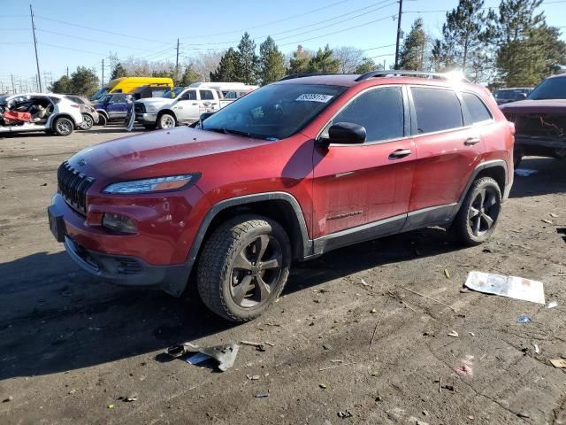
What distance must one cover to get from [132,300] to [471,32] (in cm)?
4642

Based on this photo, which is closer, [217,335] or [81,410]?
[81,410]

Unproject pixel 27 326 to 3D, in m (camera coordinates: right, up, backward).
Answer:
(-1.86, -0.83, -3.26)

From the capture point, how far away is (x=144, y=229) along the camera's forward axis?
283cm

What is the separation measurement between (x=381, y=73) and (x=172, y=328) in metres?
2.91

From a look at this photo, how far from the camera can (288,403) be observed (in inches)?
101

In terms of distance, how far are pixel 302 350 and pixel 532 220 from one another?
4.71m

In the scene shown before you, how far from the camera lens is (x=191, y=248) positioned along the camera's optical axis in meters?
2.99

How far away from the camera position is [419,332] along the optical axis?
3.33 m

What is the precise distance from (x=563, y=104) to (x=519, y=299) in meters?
5.94

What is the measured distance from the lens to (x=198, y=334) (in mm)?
3244

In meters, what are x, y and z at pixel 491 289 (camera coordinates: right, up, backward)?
(1.89, -0.70, -4.07)

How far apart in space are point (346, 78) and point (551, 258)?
295cm

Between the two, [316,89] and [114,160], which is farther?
[316,89]

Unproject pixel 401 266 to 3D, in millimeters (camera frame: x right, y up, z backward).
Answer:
(1213, -545, -4570)

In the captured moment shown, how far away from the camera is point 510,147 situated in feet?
17.0

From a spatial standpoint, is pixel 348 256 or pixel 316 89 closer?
pixel 316 89

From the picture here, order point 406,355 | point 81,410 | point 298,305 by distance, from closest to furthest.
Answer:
point 81,410 → point 406,355 → point 298,305

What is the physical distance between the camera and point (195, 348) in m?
3.05

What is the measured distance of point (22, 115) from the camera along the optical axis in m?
16.1

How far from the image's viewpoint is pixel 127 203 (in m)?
2.83

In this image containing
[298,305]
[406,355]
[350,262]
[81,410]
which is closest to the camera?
[81,410]

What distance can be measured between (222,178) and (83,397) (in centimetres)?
155
